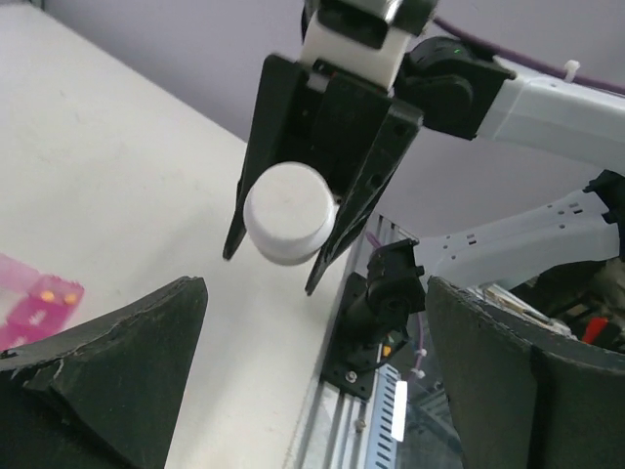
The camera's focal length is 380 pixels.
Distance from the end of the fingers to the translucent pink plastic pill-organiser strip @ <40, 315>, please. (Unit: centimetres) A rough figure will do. About 30 cm.
